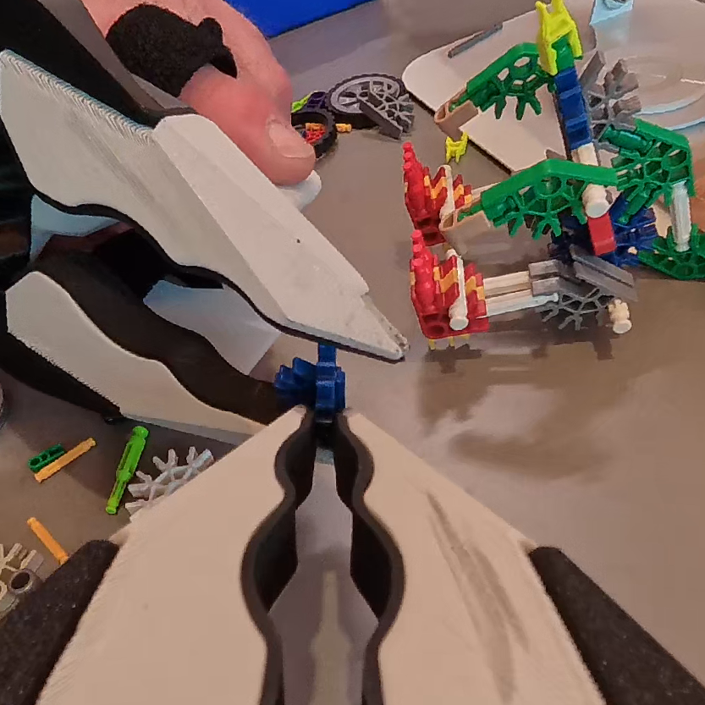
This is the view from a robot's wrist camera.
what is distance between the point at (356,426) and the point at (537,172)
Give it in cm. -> 11.8 centimetres
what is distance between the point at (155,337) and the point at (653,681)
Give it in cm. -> 13.4 centimetres
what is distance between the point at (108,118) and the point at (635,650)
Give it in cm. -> 13.3 centimetres
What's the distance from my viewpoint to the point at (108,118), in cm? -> 14.5 centimetres
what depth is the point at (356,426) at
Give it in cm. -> 12.5 centimetres
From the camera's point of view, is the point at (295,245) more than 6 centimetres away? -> Yes
